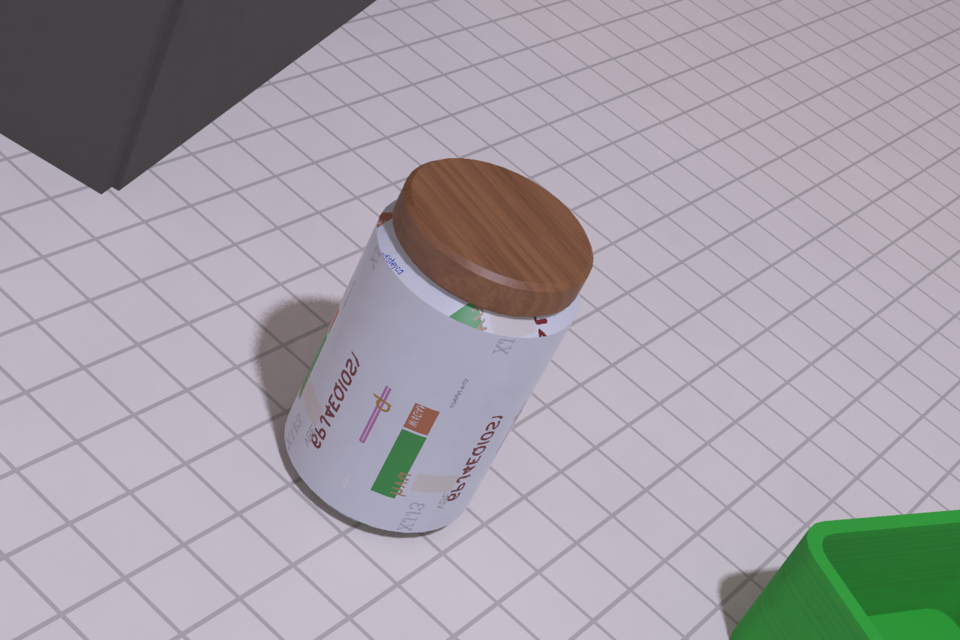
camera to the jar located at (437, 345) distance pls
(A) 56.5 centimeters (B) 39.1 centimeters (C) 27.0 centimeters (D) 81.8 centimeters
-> A
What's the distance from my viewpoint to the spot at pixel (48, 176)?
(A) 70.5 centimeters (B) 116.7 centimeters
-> A
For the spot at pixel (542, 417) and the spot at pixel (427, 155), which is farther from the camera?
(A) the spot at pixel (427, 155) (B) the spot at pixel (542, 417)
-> A
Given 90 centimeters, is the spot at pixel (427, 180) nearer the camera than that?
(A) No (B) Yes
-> B
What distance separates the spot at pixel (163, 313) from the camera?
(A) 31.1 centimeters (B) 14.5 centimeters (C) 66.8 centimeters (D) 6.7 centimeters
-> C
